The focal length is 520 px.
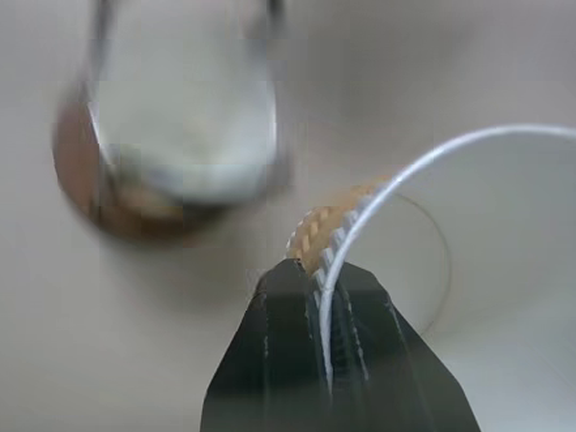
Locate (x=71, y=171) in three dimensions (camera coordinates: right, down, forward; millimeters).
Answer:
(-112, -23, 259)

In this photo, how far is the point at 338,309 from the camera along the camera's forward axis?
7.2 cm

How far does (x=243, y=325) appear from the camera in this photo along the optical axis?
74mm

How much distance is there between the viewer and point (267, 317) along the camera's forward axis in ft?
0.241

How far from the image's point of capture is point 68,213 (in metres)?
0.260

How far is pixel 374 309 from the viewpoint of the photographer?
7.0 centimetres

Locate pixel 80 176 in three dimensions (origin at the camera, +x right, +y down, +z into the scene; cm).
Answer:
(-10.8, -2.0, 26.1)

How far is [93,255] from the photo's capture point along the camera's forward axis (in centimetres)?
26.3

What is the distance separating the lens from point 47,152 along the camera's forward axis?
0.849 ft

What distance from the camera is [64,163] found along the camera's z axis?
25.8 centimetres

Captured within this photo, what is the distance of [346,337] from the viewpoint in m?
0.068

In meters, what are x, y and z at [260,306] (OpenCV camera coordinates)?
(-0.004, 0.013, 0.077)
